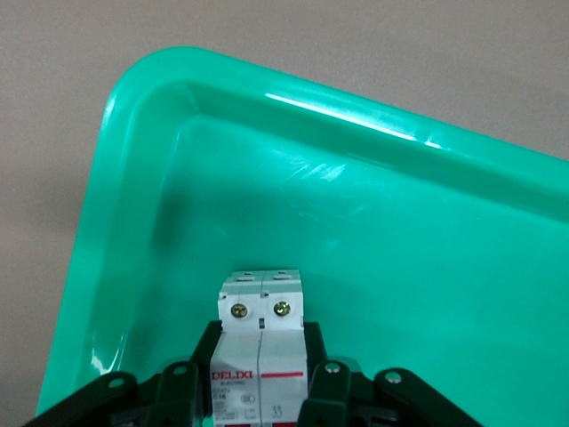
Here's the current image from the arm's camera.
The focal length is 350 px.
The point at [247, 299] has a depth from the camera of 6 inches.
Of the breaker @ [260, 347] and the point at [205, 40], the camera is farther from the point at [205, 40].
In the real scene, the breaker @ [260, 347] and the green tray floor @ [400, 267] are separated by 4 inches, point to point.
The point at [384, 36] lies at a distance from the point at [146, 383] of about 7 inches.
